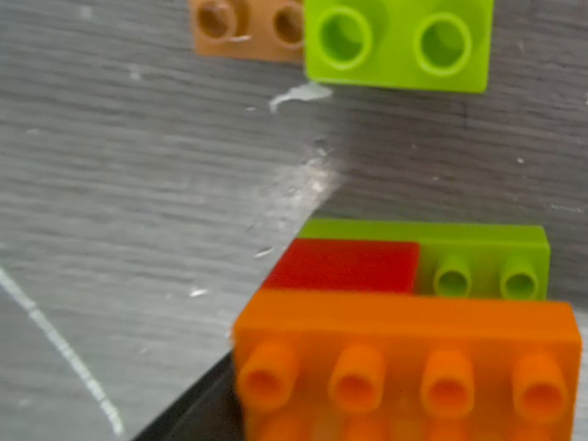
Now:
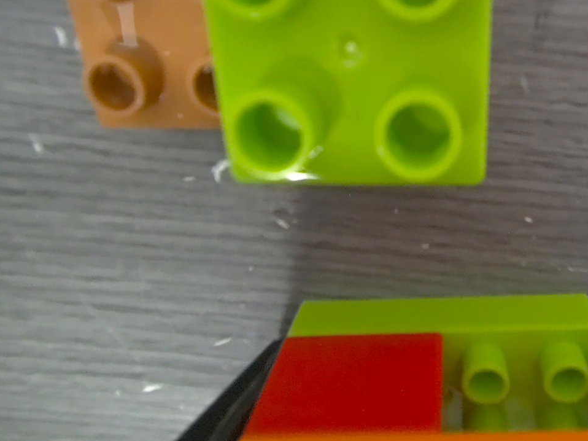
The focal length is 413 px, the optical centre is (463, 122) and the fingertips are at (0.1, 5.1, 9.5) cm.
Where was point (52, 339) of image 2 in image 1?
[122, 242]
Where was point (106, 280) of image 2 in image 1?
[173, 192]
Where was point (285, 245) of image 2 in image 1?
[321, 171]
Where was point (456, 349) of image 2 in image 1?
[431, 257]
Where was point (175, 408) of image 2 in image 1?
[215, 312]
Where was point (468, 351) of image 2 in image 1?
[440, 259]
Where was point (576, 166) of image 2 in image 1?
[560, 116]
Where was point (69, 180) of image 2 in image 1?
[156, 104]
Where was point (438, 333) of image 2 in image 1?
[416, 242]
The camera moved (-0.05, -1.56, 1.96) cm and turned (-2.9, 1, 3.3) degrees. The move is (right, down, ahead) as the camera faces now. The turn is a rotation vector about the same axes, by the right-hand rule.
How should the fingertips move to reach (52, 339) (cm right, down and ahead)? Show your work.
Match in image 1: (122, 242)
Lens distortion: small
Without the rotation = (122, 242) rotated by (2.9, -1, -3.3) degrees = (122, 241)
Parallax in y = 241 - 339 = -98 px
Pixels from centre = 241 - 122 = 119 px
Depth = (focal length × move down - pixels from centre × move ahead) / parallax = (413 × (-1.56) - 119 × 1.96) / (-98) = (-644.28 - 233.24) / (-98) = -877.52 / (-98) = 9.0 cm
Right of the camera ≈ -8.9 cm
Down from the camera ≈ 4.4 cm
Offset = (right, down, depth) - fingertips = (-8.9, 4.4, 9.0) - (0.1, 5.1, 9.5) = (-9.0, -0.7, -0.5) cm
Between the fingers? no
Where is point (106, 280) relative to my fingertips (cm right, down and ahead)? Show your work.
Match in image 1: (173, 192)
Lens distortion: small
Without the rotation = (173, 192) rotated by (2.9, -1, -3.3) degrees = (169, 188)
Parallax in y = 188 - 280 = -92 px
Pixels from centre = 188 - 122 = 66 px
Depth = (focal length × move down - pixels from centre × move ahead) / parallax = (413 × (-1.56) - 66 × 1.96) / (-92) = (-644.28 - 129.36) / (-92) = -773.64 / (-92) = 8.4 cm
Right of the camera ≈ -7.3 cm
Down from the camera ≈ 3.0 cm
Offset = (right, down, depth) - fingertips = (-7.3, 3.0, 8.4) - (0.1, 5.1, 9.5) = (-7.4, -2.1, -1.1) cm
Between the fingers? no
